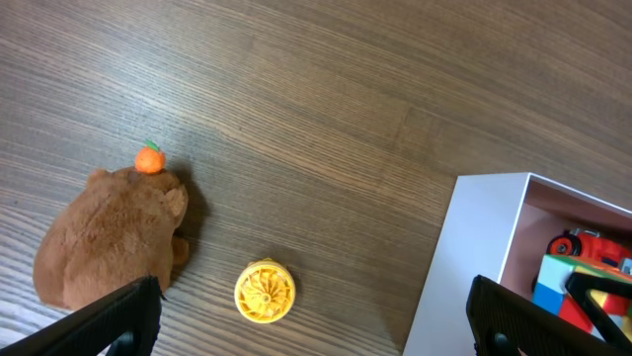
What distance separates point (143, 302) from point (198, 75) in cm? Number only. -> 25.0
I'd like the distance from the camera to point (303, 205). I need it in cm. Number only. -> 30.3
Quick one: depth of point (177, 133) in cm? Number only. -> 28.8
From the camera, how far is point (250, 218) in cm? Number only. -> 29.5
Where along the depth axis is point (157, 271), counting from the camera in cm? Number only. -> 23.1
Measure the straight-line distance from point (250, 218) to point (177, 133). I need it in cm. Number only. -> 10.0
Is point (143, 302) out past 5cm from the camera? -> Yes
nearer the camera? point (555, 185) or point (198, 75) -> point (555, 185)
